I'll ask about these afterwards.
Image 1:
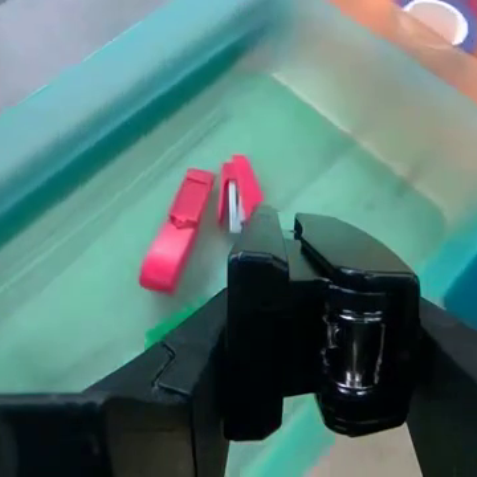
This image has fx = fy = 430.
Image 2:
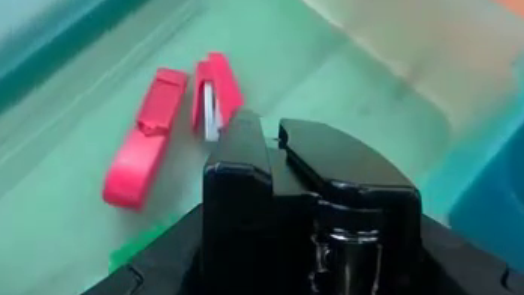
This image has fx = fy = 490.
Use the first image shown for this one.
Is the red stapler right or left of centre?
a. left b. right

a

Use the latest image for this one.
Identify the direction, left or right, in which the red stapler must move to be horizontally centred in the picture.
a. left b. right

b

